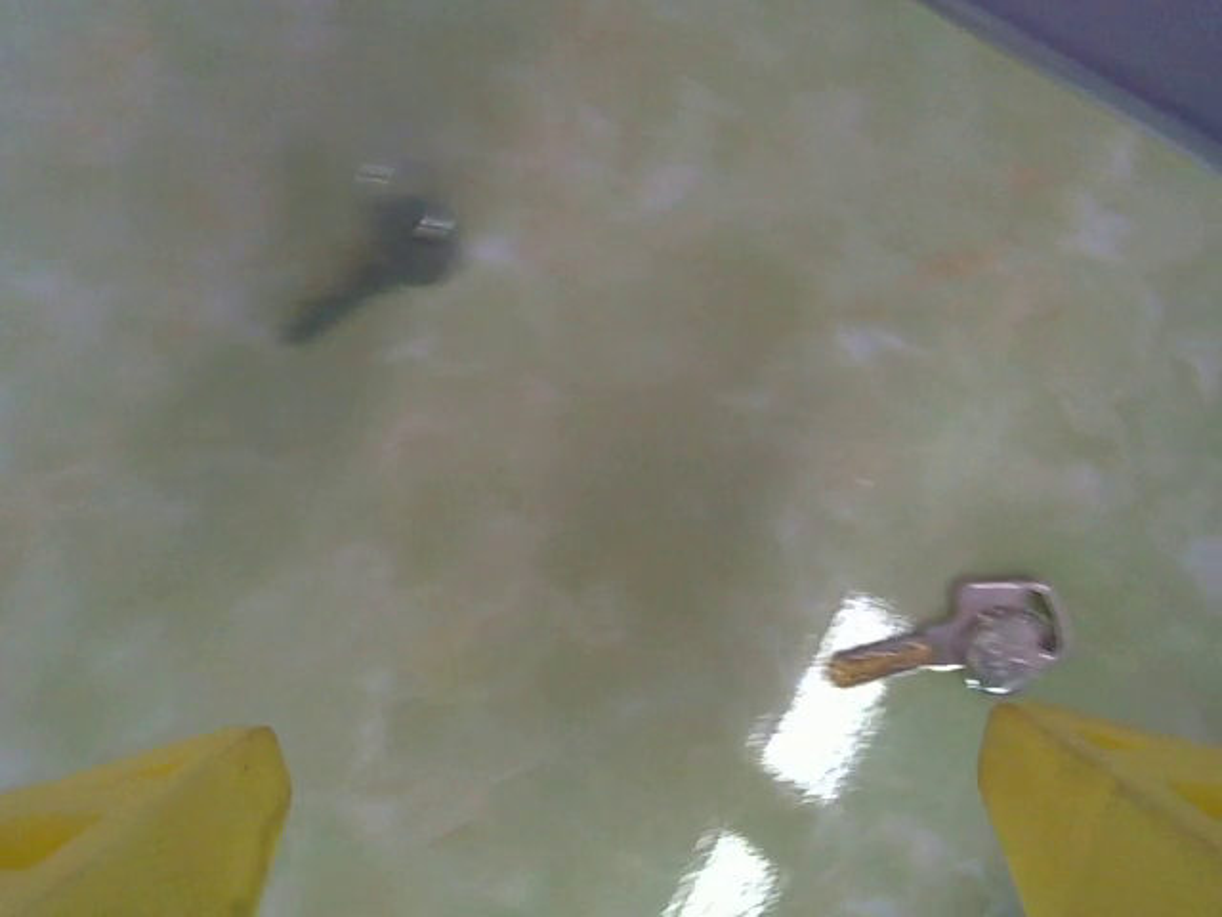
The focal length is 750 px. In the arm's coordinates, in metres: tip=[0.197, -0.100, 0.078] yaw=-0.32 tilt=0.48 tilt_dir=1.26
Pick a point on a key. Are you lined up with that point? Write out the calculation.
Key: pixel (944, 646)
Where the gripper would land: (630, 640)
Offset right in the image ≈ 0.070 m
Offset up in the image ≈ -0.004 m
Image right, in the arm's axes = (cos(yaw), sin(yaw)) = (cos(-0.32), sin(-0.32)) = (0.949, -0.315)
Image up, in the arm's axes = (-sin(yaw), cos(yaw)) = (0.315, 0.949)
Move = offset right · image right + offset up · image up = 0.070 · (0.949, -0.315) + (-0.004) · (0.315, 0.949) = (0.065, -0.026) m
Goal = tip + move = (0.197, -0.100) + (0.065, -0.026) = (0.262, -0.126) m
Length of the move = √(0.065² + (-0.026)²) = 0.070 m
Lined up (within 0.02 m)? 0.070 ≥ 0.02, so no
